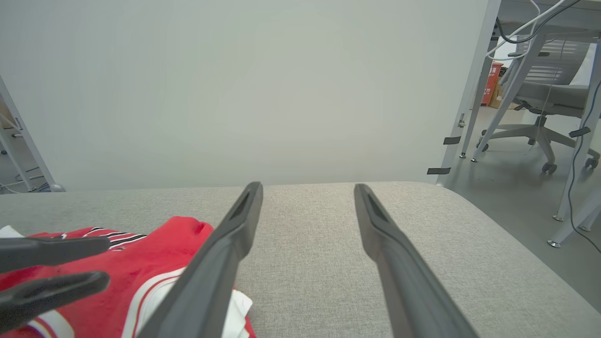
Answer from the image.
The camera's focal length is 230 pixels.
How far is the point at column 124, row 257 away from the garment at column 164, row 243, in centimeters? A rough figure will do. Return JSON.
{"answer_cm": 3}
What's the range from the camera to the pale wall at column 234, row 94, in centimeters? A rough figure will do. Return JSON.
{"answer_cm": 57}
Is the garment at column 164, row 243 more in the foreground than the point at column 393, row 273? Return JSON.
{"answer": false}
